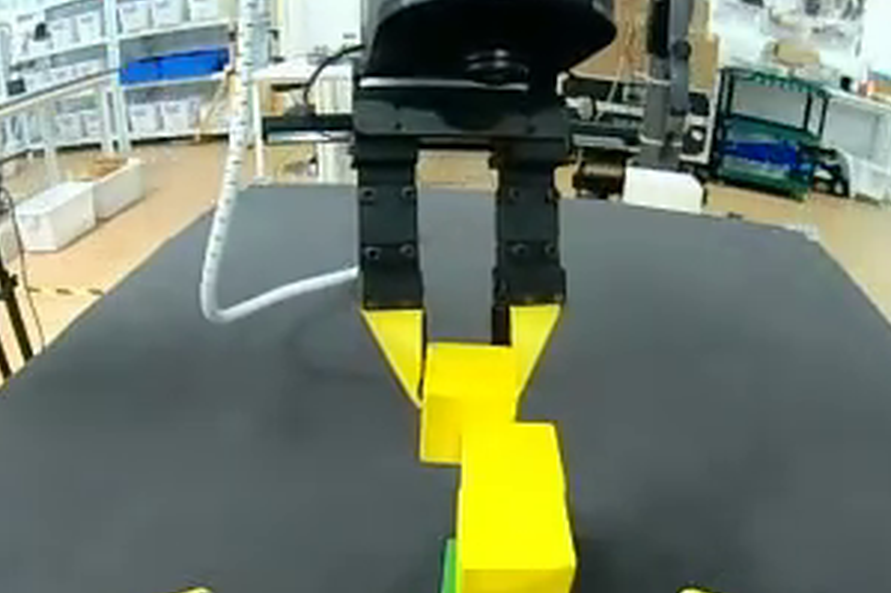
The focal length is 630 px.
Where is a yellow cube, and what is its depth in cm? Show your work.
Pixel: (466, 373)
Edges: (424, 403), (514, 403)
Size in pixels = 514 - 424 = 90 px
Real size ~ 3.0 cm
Distance from the camera = focal length * real size / size in pixels = 630 * 3.0 / 90 = 21.0 cm
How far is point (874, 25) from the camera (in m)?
3.310
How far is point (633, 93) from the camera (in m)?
3.335
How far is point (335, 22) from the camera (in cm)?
377.4
